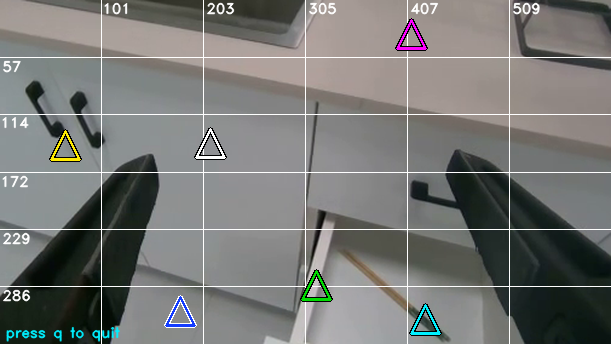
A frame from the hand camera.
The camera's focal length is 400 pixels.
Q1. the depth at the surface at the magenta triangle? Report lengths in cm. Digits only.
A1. 50

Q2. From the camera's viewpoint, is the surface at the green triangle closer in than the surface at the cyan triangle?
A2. yes

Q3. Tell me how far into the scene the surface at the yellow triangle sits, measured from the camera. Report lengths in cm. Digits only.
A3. 63

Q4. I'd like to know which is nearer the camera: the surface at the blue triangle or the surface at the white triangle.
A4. surface at the white triangle

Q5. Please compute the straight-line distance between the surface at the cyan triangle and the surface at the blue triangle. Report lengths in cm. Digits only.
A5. 57

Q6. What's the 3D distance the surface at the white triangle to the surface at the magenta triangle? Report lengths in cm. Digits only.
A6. 29

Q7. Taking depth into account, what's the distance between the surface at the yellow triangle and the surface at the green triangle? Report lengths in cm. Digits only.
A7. 47

